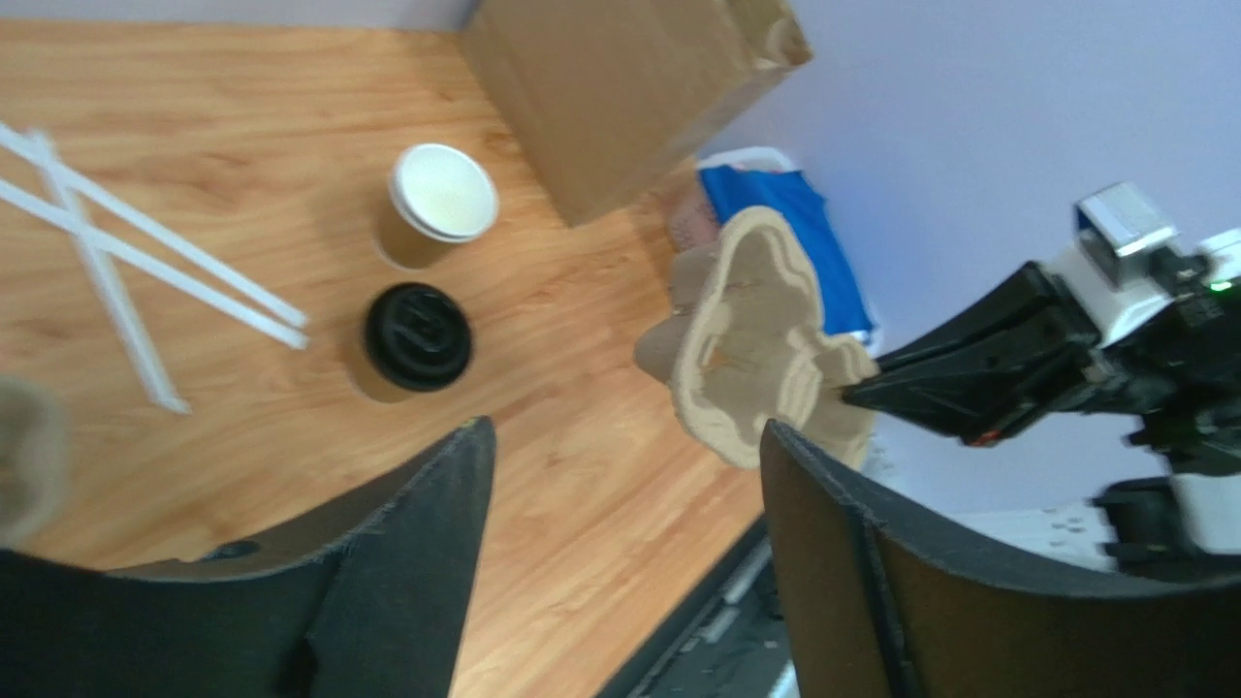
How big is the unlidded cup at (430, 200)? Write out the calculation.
Physical size ≈ 10.9 cm
Endpoints: (377, 231), (484, 170)
Apparent size = √((484 − 377)² + (231 − 170)²) = 123 px
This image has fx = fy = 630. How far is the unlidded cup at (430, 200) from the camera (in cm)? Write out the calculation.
Depth = focal length × physical size ÷ apparent size = 630 × 10.9 ÷ 123 = 55.8 cm
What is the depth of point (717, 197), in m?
0.772
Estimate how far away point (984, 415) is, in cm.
37.7
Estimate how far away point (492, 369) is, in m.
0.628
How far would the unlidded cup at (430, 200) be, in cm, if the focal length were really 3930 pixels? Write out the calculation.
Depth = focal length × physical size ÷ apparent size = 3930 × 10.9 ÷ 123 = 348.3 cm
